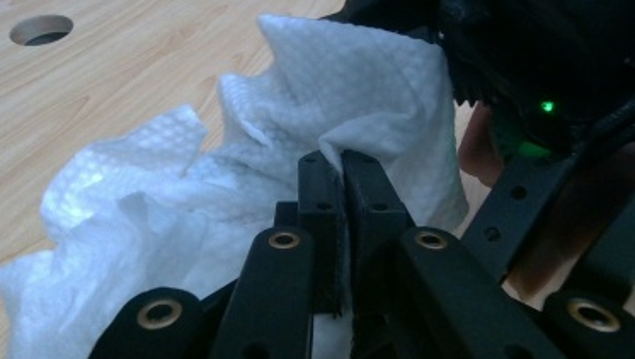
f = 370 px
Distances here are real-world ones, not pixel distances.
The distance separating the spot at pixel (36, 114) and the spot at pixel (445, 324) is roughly 295mm.
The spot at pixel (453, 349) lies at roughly 52mm from the camera.
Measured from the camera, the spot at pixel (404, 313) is 72mm away.
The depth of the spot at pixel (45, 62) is 280mm.
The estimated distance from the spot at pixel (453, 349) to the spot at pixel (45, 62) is 349mm.
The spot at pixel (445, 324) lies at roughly 54mm from the camera.
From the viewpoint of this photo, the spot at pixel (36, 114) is 246mm away.
